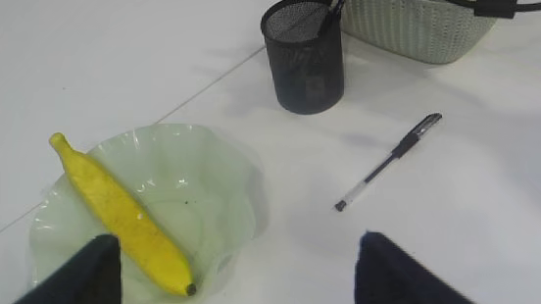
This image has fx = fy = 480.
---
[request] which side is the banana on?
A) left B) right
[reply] A
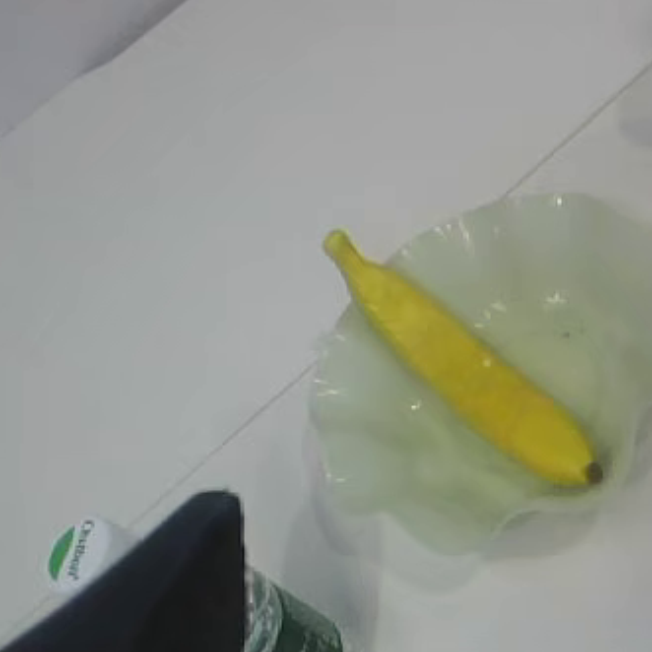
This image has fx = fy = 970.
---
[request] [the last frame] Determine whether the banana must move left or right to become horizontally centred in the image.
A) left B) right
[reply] A
